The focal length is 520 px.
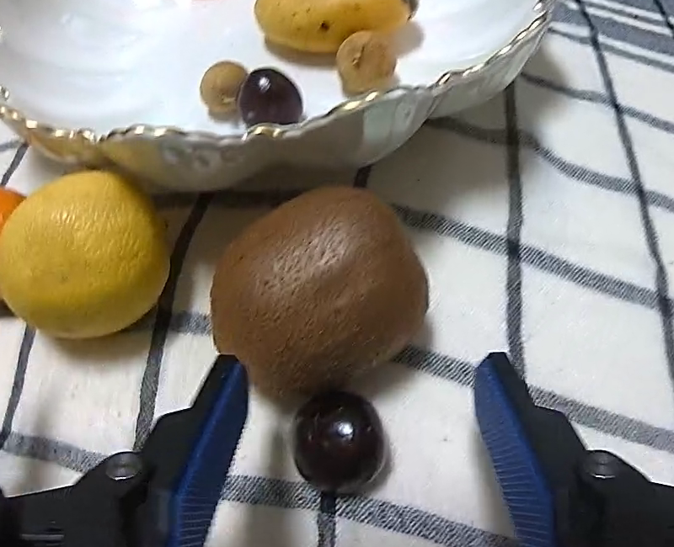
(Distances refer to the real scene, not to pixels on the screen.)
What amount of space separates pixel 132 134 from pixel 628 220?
179mm

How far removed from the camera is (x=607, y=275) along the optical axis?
17.2 centimetres

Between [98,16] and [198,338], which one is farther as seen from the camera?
[98,16]

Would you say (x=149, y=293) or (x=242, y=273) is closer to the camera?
(x=242, y=273)

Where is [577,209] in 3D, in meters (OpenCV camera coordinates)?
(0.094, -0.024, 0.187)

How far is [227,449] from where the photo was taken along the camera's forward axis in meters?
0.103

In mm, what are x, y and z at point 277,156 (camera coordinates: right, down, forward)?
(-18, -35, 152)

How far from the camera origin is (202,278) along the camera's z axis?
185 mm

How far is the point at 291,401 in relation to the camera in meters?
0.159

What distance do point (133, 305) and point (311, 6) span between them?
0.477ft

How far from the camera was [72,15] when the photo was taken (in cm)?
23.9

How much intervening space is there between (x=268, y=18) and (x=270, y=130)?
10.8 centimetres

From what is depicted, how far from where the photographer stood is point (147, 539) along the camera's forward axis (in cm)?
6.8

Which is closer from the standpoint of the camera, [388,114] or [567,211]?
[388,114]

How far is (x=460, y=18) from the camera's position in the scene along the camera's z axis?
0.758 ft

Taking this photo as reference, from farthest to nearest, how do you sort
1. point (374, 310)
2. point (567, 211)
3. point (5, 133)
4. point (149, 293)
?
point (5, 133)
point (567, 211)
point (149, 293)
point (374, 310)

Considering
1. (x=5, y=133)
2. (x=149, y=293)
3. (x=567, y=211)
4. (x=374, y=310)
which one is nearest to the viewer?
(x=374, y=310)

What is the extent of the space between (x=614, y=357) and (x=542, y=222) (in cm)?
5.9

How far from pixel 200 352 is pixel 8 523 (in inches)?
4.15

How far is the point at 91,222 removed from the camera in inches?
5.57

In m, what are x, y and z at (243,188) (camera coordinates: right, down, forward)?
(-0.038, -0.033, 0.204)

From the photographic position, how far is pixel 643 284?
168mm

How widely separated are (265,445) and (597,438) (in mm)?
103
